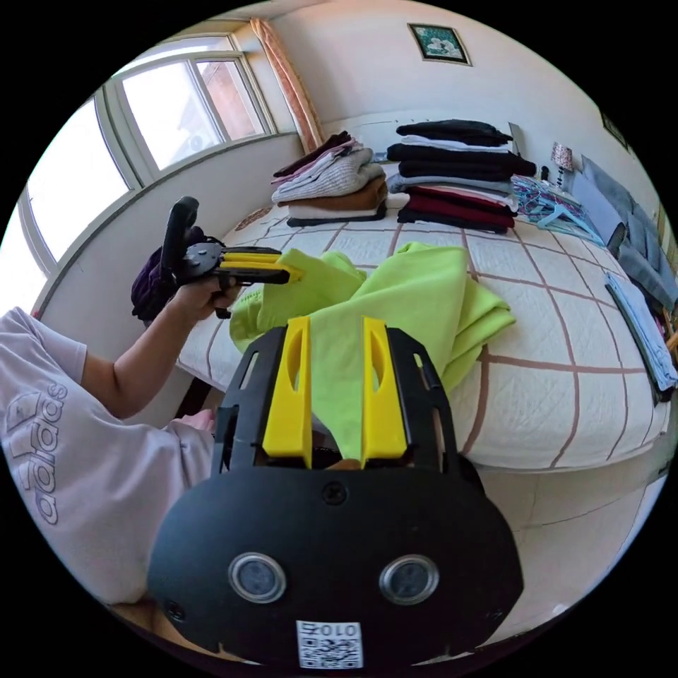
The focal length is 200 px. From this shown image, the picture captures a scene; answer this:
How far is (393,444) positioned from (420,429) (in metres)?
0.01

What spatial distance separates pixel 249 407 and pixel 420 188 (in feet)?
1.80

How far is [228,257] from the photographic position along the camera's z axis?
0.22 meters

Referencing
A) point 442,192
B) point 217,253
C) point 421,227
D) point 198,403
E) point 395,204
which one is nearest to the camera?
point 217,253

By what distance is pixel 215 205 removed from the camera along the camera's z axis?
30.04 inches

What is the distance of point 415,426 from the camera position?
0.07m

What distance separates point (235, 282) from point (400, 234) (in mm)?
396

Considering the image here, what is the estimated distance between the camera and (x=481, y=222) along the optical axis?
349 millimetres

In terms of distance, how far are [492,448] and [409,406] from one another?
0.23 metres

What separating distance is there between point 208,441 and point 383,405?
1.047 feet

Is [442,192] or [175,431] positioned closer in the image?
[175,431]

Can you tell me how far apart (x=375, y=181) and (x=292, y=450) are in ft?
2.18

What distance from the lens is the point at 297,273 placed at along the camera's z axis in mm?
238

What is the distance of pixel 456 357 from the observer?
0.657 feet

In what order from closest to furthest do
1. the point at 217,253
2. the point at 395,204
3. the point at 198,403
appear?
the point at 217,253 < the point at 395,204 < the point at 198,403

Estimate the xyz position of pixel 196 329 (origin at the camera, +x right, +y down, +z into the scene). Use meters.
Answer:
(-0.367, -0.040, 0.428)

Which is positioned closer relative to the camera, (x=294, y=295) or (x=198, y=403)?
(x=294, y=295)

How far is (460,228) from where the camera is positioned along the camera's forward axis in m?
0.39

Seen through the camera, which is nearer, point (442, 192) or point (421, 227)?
point (442, 192)

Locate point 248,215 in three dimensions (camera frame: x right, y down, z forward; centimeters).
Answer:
(-53.0, -75.6, 93.6)

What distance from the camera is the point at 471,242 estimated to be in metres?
0.35

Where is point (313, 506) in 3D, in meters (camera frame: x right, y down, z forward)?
(-0.007, 0.042, 0.042)

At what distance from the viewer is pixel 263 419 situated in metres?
0.07
